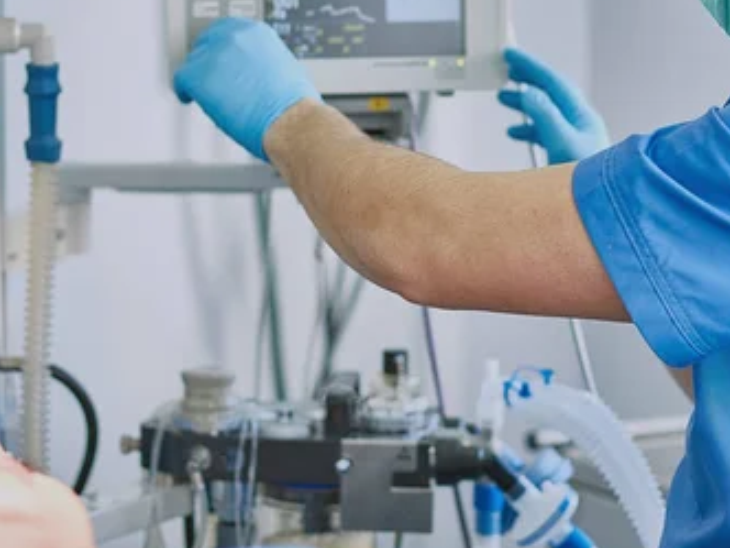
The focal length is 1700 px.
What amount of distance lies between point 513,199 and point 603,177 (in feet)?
0.26

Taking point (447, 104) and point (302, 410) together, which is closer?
point (302, 410)

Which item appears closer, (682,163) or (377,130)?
(682,163)

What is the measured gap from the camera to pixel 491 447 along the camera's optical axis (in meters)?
2.01

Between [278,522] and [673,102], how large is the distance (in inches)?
43.7

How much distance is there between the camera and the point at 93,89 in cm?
281

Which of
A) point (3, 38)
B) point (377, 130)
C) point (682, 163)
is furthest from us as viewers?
point (377, 130)

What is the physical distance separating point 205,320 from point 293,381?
20 cm

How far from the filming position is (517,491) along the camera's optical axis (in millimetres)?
2031

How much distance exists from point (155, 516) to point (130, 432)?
90 cm

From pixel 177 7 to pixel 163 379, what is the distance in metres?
1.03

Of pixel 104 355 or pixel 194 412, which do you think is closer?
pixel 194 412

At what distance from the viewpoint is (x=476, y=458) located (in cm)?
200

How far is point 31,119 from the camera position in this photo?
2.02m

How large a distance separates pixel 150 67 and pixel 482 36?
88 centimetres

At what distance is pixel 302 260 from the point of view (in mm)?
3034

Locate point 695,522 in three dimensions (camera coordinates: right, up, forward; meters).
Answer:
(0.28, -0.21, 1.47)

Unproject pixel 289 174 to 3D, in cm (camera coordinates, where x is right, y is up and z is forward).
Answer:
(-8, 10, 169)

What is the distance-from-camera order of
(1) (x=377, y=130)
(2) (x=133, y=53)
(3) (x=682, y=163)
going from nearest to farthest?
(3) (x=682, y=163) < (1) (x=377, y=130) < (2) (x=133, y=53)

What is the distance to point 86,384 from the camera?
291 centimetres

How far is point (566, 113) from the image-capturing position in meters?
2.10

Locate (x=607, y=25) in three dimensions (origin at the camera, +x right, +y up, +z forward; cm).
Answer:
(45, 46, 314)

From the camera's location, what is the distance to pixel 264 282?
3.00 m
